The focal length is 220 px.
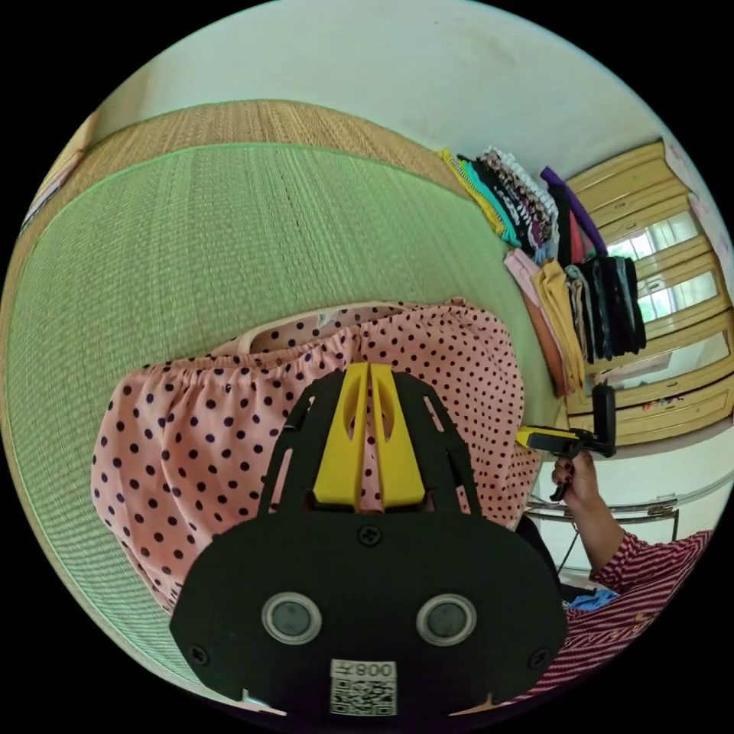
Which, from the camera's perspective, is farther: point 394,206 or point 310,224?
point 394,206

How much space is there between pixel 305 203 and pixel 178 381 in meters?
0.296

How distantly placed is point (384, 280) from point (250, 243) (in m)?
0.195

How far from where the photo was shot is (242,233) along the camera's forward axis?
206mm

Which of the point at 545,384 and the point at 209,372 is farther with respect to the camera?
the point at 545,384

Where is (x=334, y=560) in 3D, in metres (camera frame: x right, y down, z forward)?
(-0.009, 0.047, 0.041)

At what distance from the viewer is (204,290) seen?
0.180 m

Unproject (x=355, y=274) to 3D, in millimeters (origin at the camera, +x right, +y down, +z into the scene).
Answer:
(-21, -139, 281)

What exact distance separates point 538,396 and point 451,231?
1.829 ft

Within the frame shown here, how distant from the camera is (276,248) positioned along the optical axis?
0.227 meters

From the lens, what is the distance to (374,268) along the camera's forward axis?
0.988 feet

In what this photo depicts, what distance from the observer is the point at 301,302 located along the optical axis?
236 millimetres

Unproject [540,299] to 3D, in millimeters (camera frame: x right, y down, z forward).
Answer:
(576, -251, 566)

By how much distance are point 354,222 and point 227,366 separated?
0.951 feet

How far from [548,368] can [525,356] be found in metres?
0.247

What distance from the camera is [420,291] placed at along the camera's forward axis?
345mm

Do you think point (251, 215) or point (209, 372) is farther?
point (251, 215)

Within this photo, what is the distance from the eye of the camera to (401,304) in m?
0.300

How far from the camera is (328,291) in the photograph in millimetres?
256

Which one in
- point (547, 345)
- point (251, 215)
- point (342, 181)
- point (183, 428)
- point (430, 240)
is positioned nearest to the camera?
point (183, 428)

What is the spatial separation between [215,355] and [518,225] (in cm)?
102.0

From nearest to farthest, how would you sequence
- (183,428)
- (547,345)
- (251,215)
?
1. (183,428)
2. (251,215)
3. (547,345)

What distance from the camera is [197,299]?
17.6 centimetres
